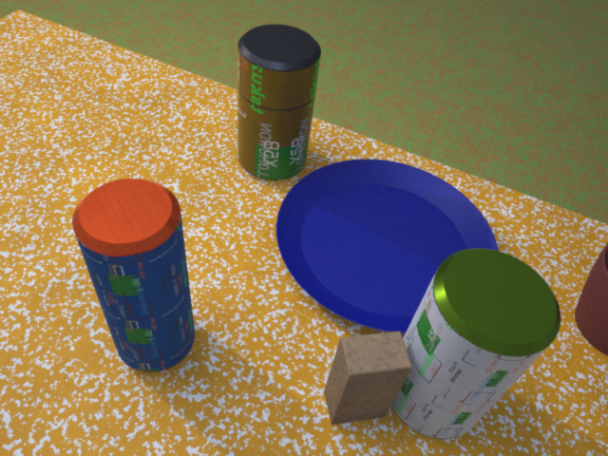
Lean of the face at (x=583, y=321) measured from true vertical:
14 deg
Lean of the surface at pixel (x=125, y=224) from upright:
90 deg
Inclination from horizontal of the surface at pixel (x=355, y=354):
0 deg
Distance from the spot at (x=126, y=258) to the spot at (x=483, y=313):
17.7 cm
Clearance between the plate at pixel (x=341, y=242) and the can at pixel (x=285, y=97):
1.5 cm
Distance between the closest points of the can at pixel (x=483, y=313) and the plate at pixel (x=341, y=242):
0.5 cm
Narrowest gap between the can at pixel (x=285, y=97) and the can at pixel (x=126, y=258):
15.1 cm
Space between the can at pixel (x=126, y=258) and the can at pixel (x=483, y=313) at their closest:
13.5 cm
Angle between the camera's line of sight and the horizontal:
48 deg
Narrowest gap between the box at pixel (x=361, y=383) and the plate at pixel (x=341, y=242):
3.4 cm
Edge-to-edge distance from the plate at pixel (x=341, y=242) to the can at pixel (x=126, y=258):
7.9 cm
